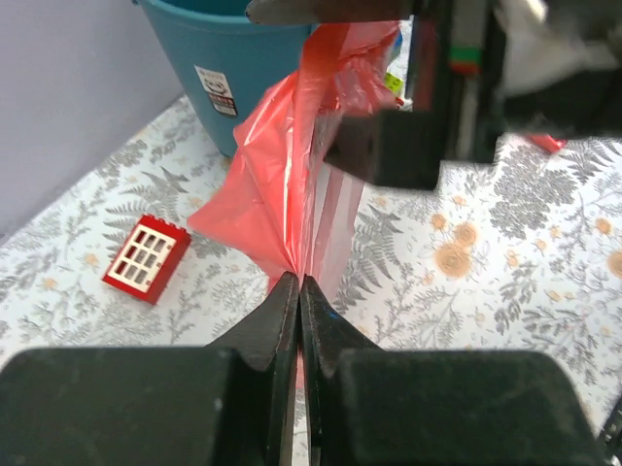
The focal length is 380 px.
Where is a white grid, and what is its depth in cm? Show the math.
Position in the image: (148, 248)
Edge pixels: (126, 283), (156, 231)
Span in the image = √((156 − 126)² + (283 − 231)²) = 60 px
Physical span ≈ 7.2 cm
Depth = focal length × physical span ÷ span in the image = 380 × 7.2 ÷ 60 = 45.6 cm
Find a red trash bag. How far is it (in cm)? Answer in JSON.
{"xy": [284, 208], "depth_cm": 14.5}
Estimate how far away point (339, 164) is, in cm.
13.3
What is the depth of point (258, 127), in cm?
16.5
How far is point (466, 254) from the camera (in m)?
0.495
